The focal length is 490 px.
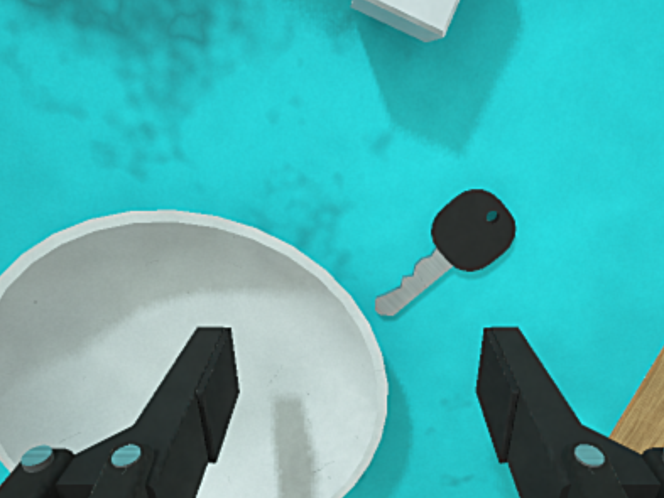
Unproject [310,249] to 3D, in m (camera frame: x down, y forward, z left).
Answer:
(0.000, 0.154, 0.007)

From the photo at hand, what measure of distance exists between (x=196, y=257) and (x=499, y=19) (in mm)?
107

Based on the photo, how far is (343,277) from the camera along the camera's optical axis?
0.515ft

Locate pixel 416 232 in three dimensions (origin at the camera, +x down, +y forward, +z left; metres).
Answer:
(-0.005, 0.152, -0.026)

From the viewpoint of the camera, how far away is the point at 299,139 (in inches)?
5.61

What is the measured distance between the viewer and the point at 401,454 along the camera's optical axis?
18.2 centimetres

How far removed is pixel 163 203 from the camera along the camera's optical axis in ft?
0.486

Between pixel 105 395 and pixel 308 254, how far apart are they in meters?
0.083

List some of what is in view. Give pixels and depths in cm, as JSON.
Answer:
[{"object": "bowl", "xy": [125, 328], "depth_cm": 15.7}, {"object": "key", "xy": [457, 245], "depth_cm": 15.1}]

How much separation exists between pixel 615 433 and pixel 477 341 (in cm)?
144.9

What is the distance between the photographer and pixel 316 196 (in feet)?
0.486

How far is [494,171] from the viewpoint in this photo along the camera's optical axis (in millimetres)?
146

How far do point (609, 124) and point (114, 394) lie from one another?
0.178m

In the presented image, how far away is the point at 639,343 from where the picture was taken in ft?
0.548

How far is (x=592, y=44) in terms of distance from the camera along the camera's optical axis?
0.442 ft
